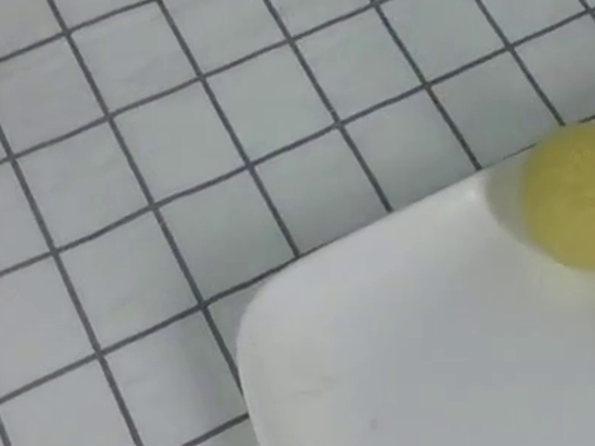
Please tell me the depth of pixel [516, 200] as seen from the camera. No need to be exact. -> Looks like 530 mm.
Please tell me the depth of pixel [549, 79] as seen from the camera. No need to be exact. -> Looks like 573 mm.
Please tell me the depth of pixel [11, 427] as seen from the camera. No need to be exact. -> Looks like 522 mm.
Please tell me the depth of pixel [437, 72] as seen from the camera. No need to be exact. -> Looks like 582 mm.
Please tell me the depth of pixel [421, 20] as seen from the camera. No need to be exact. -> Looks like 598 mm.
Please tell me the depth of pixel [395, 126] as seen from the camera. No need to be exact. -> Looks like 570 mm.
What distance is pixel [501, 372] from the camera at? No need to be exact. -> Maybe 502 mm.
